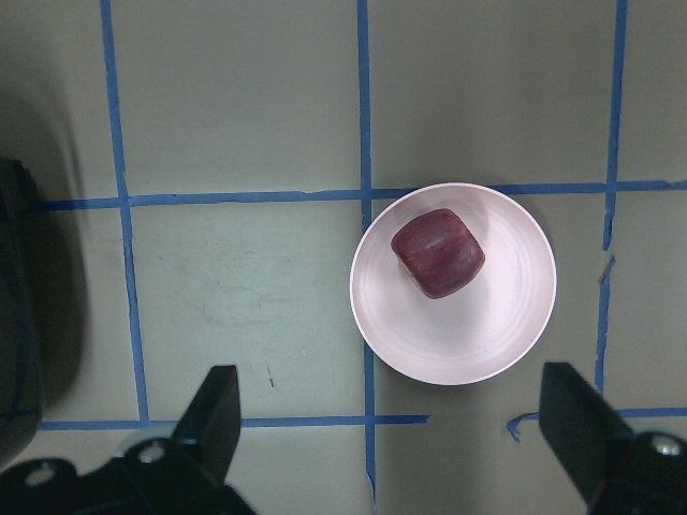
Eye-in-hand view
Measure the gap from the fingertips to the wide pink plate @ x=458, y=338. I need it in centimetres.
36.2 cm
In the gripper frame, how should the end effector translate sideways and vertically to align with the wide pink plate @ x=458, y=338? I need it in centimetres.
8.8 cm right and 11.5 cm down
